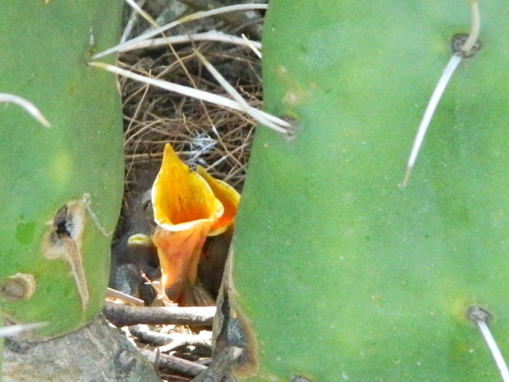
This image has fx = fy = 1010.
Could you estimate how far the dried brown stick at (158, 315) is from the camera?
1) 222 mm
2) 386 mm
2
